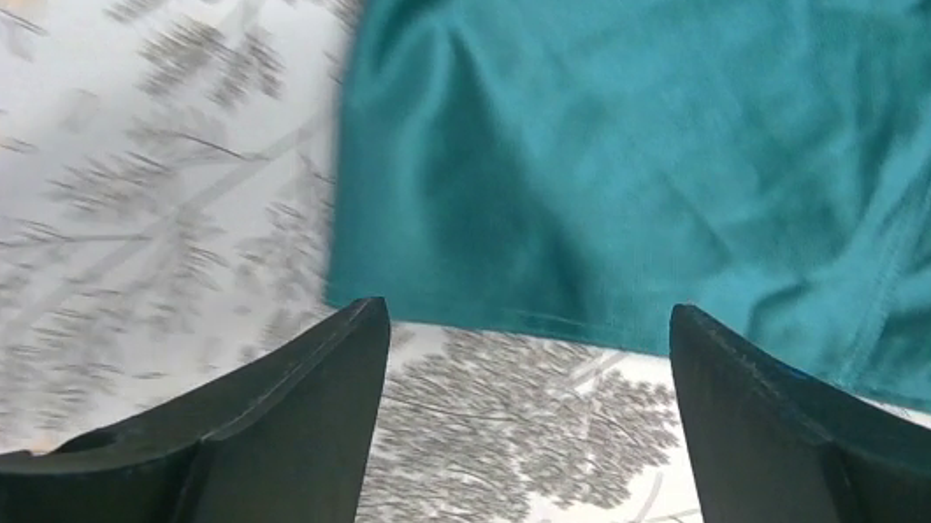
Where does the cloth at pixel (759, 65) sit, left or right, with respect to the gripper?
Right

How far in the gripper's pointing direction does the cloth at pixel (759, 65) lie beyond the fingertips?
10.2 cm

